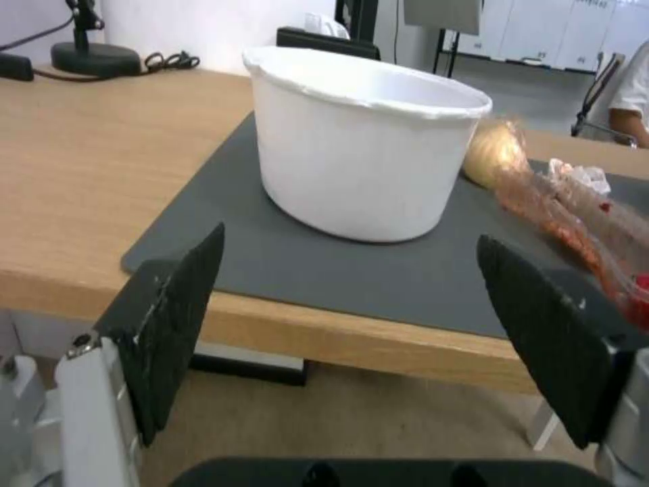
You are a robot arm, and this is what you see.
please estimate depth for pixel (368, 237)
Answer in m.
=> Approximately 0.28 meters.
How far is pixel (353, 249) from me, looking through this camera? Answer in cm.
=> I'd estimate 28 centimeters.
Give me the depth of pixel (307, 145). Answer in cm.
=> The depth is 25 centimeters.
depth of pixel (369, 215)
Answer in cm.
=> Approximately 27 centimeters.
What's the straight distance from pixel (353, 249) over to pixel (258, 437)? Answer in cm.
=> About 93 centimeters, straight-line.
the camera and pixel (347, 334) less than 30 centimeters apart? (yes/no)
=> yes
